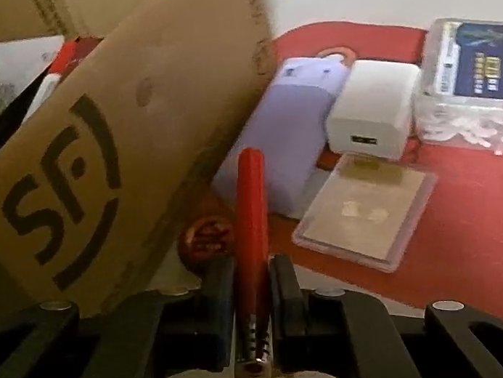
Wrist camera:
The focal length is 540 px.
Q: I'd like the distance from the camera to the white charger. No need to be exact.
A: The scene depth at the white charger is 0.24 m.
